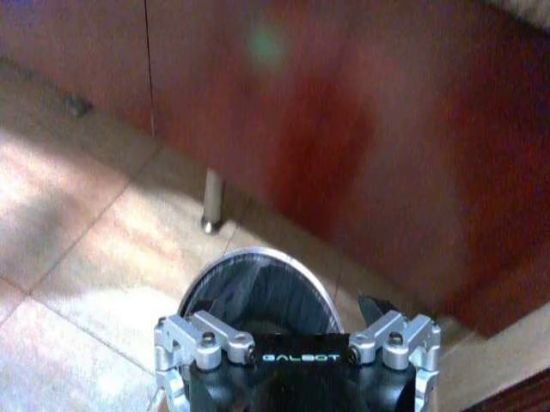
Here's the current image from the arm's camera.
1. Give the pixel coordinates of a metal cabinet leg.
[209, 202]
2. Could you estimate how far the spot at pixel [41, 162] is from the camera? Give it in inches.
28.8
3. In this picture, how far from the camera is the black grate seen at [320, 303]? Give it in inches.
no black grate in view
